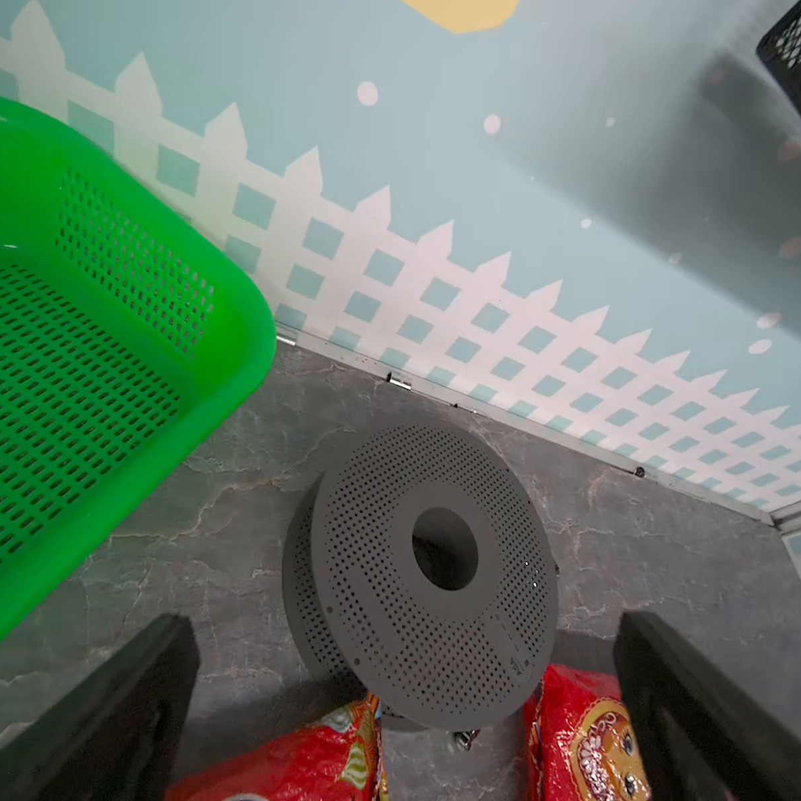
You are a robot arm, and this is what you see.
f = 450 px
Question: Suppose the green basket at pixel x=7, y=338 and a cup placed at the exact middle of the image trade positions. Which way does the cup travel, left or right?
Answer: Left.

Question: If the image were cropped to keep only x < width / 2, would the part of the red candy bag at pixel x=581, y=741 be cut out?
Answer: Yes.

